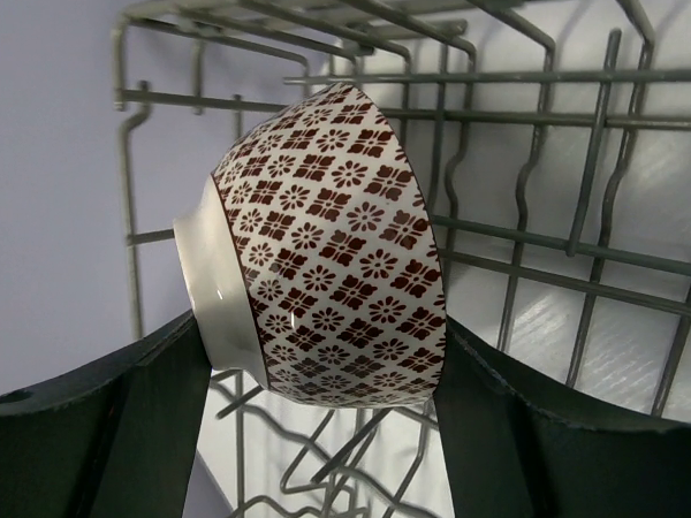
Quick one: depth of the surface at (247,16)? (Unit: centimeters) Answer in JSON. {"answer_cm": 15.6}
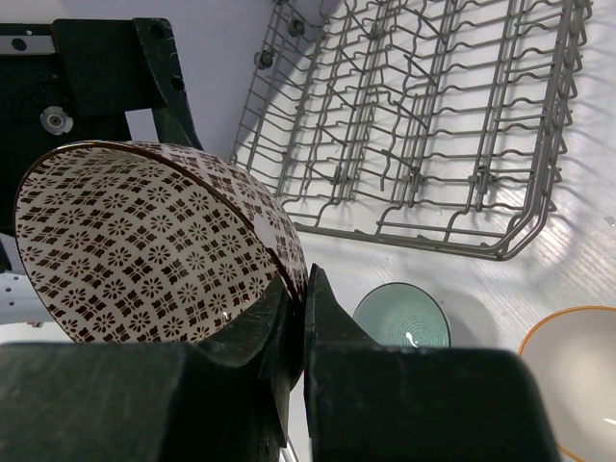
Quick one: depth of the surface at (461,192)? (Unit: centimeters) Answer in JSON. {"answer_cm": 42.6}
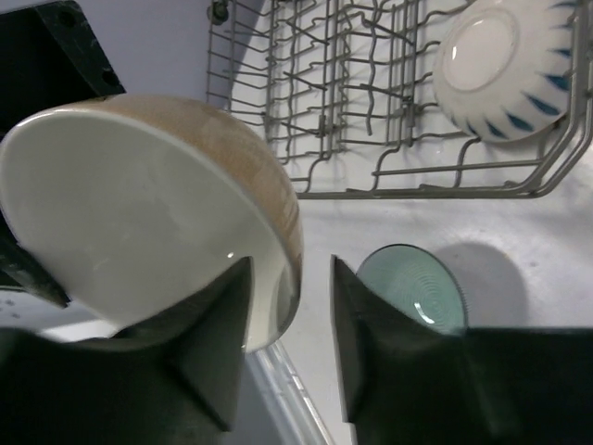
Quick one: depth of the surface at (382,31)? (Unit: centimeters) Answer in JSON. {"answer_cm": 40.4}
